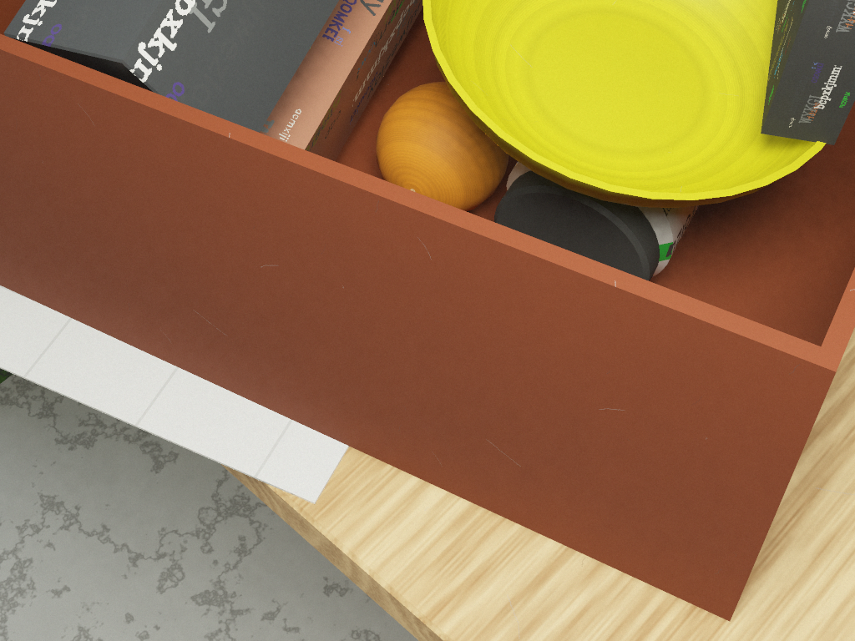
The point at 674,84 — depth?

20.2 inches.

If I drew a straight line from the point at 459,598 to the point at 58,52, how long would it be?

9.8 inches.

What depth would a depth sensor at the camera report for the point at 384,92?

24.8 inches.

